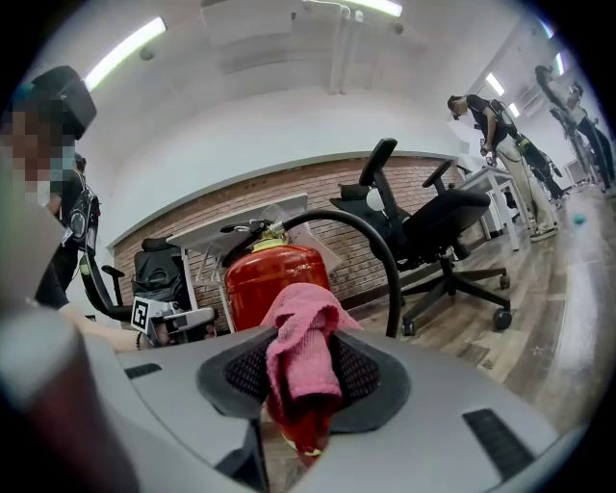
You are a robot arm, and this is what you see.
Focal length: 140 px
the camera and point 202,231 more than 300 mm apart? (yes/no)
Yes.
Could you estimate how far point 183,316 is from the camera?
200 mm.
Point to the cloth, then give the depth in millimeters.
303,357, 84 mm
